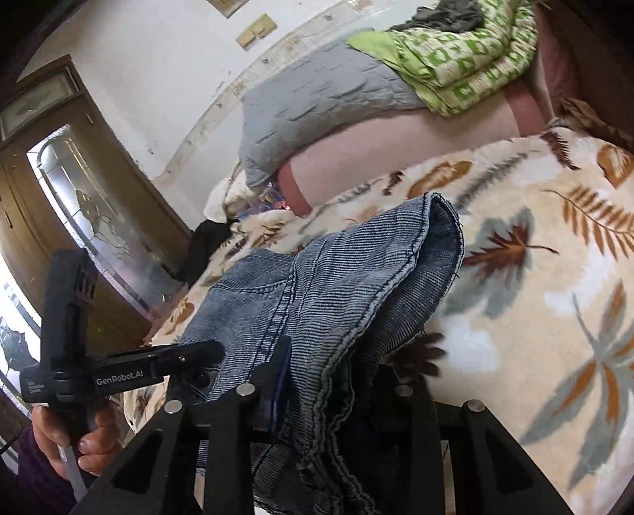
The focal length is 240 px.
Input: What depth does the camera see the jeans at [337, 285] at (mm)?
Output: approximately 113 millimeters
